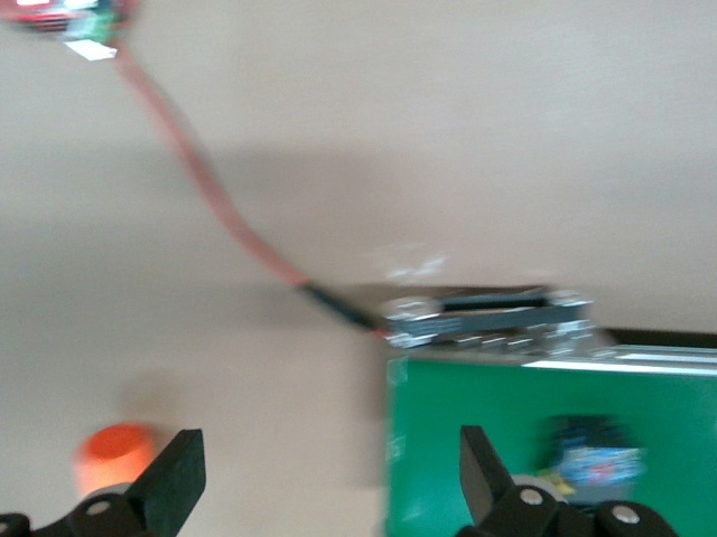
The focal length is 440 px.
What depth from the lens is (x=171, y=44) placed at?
26.3 cm

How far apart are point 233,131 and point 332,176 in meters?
0.069

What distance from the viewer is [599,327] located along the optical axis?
306 mm

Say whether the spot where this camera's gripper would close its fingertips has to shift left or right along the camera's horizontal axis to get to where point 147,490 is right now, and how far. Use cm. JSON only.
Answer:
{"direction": "left", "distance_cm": 4.6}

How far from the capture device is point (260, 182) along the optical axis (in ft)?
0.945

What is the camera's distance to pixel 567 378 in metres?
0.245

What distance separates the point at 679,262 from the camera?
11.29 inches

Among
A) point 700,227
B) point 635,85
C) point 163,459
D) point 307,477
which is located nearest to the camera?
point 163,459

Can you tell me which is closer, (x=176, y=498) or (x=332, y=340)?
(x=176, y=498)

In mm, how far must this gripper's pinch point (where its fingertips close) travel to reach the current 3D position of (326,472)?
231

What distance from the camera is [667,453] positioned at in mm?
257

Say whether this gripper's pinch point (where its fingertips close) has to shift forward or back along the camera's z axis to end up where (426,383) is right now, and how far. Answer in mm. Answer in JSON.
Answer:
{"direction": "forward", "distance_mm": 89}

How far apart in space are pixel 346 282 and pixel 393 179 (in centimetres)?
7.9

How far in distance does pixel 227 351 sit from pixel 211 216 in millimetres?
106

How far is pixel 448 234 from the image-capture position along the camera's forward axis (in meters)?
0.291

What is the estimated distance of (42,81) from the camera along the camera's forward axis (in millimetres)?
275

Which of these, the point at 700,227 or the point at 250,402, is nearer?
the point at 700,227

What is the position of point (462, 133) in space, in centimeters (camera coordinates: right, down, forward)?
(6.2, -8.7, 26.9)

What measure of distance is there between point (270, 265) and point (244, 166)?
7.0 cm

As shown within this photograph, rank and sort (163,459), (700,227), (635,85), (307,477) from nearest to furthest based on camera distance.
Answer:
(163,459), (635,85), (700,227), (307,477)

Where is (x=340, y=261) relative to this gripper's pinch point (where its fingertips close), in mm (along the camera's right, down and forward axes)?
(-5, -71, 138)

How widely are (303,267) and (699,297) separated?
27.3cm

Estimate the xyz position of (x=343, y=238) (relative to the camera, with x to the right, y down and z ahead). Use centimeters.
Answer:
(-1.3, -2.4, 29.7)

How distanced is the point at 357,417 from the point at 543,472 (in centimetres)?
14.1

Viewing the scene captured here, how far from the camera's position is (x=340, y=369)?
333 mm

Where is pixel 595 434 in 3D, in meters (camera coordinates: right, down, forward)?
(0.137, 0.095, 0.253)
